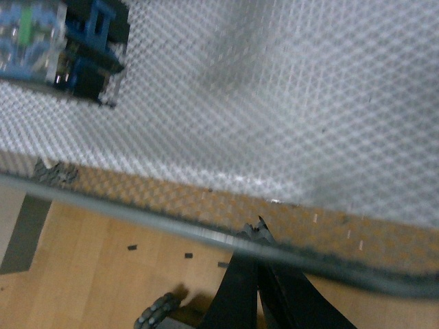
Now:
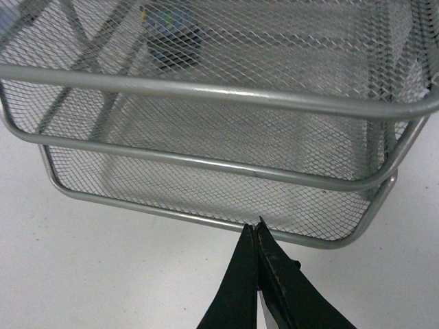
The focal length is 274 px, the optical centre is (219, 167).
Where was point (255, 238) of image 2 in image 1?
on the gripper
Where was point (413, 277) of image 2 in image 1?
out of view
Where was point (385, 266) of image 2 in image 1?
out of view
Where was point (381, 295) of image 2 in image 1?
out of view
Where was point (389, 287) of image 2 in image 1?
out of view
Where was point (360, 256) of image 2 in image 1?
out of view
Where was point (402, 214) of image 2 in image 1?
out of view
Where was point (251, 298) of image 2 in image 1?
on the gripper
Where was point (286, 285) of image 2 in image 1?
on the gripper
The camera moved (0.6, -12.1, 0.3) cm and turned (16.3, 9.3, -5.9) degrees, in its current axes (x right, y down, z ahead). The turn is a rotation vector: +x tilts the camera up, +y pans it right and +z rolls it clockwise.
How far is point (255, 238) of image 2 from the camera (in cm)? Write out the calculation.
Same point in image 1: it moves with the camera, so can't triangulate
Depth by eye ≈ 8.9 cm
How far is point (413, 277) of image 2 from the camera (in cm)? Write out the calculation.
Same point in image 1: out of view, so can't triangulate
Depth by eye ≈ 19.5 cm
